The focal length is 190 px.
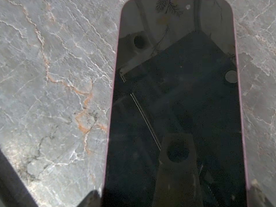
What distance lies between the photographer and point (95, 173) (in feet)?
0.52

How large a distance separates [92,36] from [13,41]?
0.215 feet

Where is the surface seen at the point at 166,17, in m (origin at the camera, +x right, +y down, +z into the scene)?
(0.018, -0.049, 0.114)

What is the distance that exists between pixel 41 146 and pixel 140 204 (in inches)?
4.07

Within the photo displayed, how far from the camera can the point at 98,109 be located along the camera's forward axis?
168mm

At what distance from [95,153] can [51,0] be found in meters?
0.14

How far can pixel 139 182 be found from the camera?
98 mm

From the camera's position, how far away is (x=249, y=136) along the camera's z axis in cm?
15.2

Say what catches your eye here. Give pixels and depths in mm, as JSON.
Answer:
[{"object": "phone", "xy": [174, 92], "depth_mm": 104}]

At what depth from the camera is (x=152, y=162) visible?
3.88 inches

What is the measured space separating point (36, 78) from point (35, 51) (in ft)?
0.07

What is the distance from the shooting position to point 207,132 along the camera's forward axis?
96mm

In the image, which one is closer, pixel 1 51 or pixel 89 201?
pixel 89 201

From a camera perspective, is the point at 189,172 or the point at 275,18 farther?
the point at 275,18

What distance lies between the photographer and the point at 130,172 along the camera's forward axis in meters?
0.10

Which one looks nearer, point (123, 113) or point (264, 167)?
point (123, 113)

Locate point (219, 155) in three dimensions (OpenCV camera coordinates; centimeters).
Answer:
(4.0, 2.4, 9.3)

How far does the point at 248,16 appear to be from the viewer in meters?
0.17
